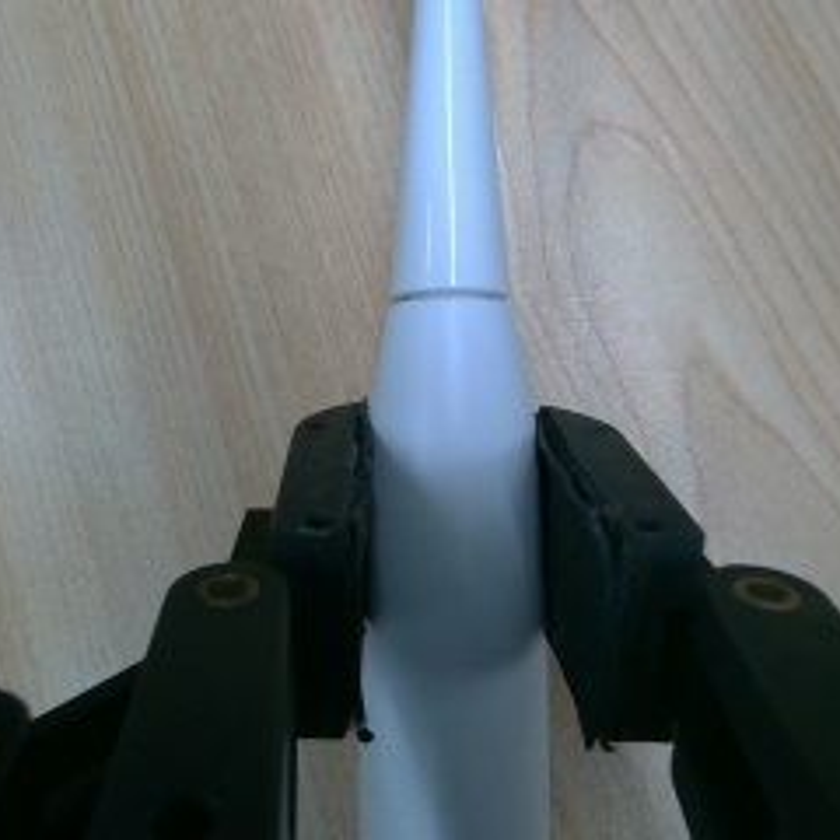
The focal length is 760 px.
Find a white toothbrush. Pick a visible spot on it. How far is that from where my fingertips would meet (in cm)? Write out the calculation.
Where the fingertips would meet: at (443, 464), depth ≈ 11.2 cm
White toothbrush: at (449, 225), depth ≈ 9.3 cm
Forward = object depth - fingertip depth = 9.3 - 11.2 = -1.9 cm
Right of the fingertips ≈ -0.1 cm
Down from the fingertips ≈ -3.0 cm
Distance = √(forward² + right² + down²) = √((-1.9)² + (-0.1)² + (-3.0)²) = 3.6 cm
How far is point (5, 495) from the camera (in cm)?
13.0
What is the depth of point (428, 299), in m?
0.092
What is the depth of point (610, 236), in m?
0.123
